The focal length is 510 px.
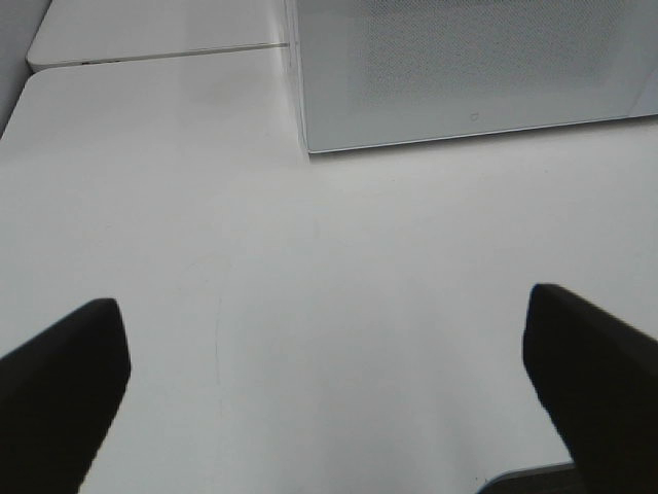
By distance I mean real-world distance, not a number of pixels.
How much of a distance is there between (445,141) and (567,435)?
483 mm

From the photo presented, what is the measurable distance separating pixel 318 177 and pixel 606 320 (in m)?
0.445

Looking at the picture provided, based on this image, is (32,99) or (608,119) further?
(32,99)

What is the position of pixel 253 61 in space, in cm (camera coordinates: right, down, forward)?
(-10.0, -22.1, 69.0)

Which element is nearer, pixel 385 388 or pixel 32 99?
pixel 385 388

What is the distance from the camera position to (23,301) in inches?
17.45

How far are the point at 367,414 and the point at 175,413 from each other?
0.458 feet

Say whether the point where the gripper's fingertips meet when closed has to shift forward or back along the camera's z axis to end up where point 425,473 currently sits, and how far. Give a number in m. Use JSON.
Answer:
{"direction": "forward", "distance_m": 0.218}

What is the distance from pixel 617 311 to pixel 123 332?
1.351 ft

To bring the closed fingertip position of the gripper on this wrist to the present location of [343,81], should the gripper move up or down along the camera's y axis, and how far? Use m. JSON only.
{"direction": "up", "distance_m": 0.163}

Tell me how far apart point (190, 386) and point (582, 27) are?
0.455m

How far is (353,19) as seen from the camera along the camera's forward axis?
1.382ft

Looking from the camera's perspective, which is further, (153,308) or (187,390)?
(153,308)

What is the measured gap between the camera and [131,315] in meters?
0.429

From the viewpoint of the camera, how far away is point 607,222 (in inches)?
18.81

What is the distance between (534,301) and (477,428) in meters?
0.278

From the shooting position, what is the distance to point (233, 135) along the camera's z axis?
1.926ft

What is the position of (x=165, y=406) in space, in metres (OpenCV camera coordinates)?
(-0.119, 0.134, 0.376)

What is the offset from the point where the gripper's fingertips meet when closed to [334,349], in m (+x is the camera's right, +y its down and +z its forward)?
(0.006, 0.067, 0.280)

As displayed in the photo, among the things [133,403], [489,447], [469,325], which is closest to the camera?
[489,447]

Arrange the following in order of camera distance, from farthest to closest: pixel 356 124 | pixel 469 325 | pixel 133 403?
pixel 356 124 > pixel 469 325 > pixel 133 403

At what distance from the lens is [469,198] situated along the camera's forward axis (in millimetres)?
505

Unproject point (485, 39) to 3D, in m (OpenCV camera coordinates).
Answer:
(0.143, -0.166, 0.460)

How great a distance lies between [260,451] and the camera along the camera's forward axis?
35.2 cm

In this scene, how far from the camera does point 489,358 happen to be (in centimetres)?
39.1

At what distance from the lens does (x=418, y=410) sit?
0.367 meters

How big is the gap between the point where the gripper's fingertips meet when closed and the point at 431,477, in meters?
0.264
